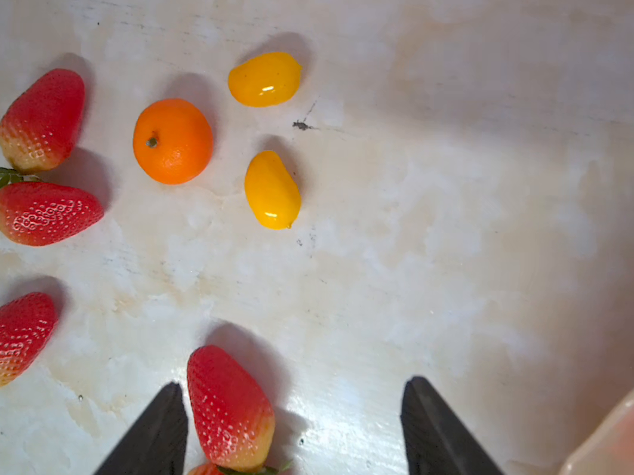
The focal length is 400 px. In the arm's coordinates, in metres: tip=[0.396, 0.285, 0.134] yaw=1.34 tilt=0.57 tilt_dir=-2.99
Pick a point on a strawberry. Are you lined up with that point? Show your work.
Strawberry: pixel (1, 345)
Going straight down, the gripper lands at: (351, 297)
Gap right in the image ≈ -0.196 m
Gap up in the image ≈ -0.030 m
Image right, in the arm's axes = (cos(yaw), sin(yaw)) = (cos(1.34), sin(1.34)) = (0.229, 0.973)
Image up, in the arm's axes = (-sin(yaw), cos(yaw)) = (-0.973, 0.229)
Move = gap right × image right + gap up × image up = -0.196 × (0.229, 0.973) + (-0.030) × (-0.973, 0.229) = (-0.016, -0.198) m
New position = tip + move = (0.396, 0.285) + (-0.016, -0.198) = (0.380, 0.087) m
Distance to move = √((-0.016)² + (-0.198)²) = 0.199 m
Lined up (within 0.02 m)? 0.199 ≥ 0.02, so no
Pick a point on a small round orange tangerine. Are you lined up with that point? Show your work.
Small round orange tangerine: pixel (172, 141)
Going straight down, the gripper lands at: (351, 297)
Gap right in the image ≈ -0.088 m
Gap up in the image ≈ 0.076 m
Image right, in the arm's axes = (cos(yaw), sin(yaw)) = (cos(1.34), sin(1.34)) = (0.229, 0.973)
Image up, in the arm's axes = (-sin(yaw), cos(yaw)) = (-0.973, 0.229)
Move = gap right × image right + gap up × image up = -0.088 × (0.229, 0.973) + 0.076 × (-0.973, 0.229) = (-0.094, -0.068) m
New position = tip + move = (0.396, 0.285) + (-0.094, -0.068) = (0.302, 0.217) m
Distance to move = √((-0.094)² + (-0.068)²) = 0.116 m
Lined up (within 0.02 m)? 0.116 ≥ 0.02, so no
